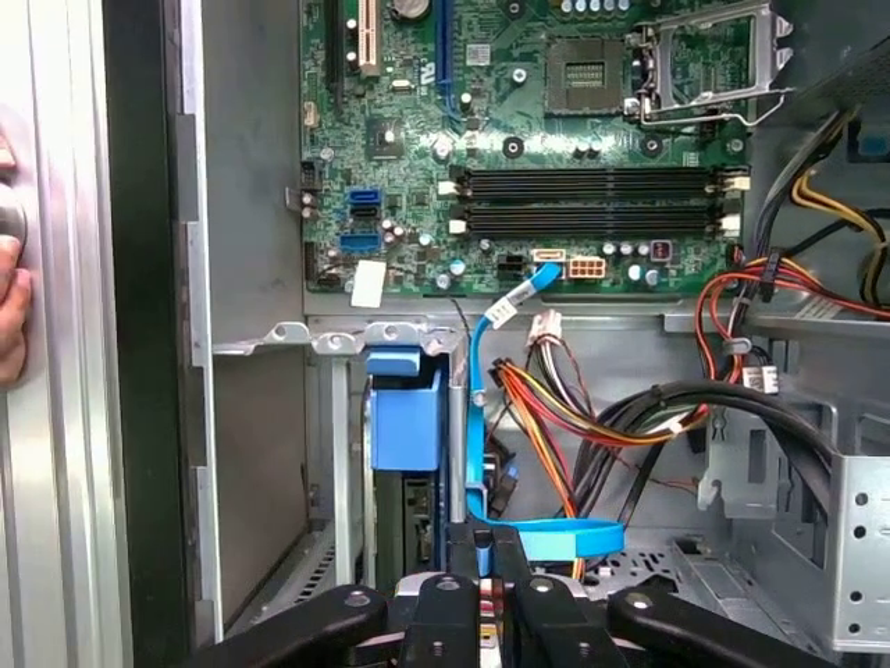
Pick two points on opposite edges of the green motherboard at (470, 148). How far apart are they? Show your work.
Physical size ≈ 24.5 cm
Opposite edges: (301, 148), (744, 148)
Apparent size = 744 − 301 = 443 px
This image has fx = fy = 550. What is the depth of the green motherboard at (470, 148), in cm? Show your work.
Depth = focal length × physical size / apparent size = 550 × 24.5 / 443 = 30.4 cm
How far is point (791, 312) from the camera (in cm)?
27.0
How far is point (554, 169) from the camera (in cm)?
30.1
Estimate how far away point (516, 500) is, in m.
0.332
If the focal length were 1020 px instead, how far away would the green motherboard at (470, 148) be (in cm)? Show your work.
Depth = focal length × physical size / apparent size = 1020 × 24.5 / 443 = 56.4 cm
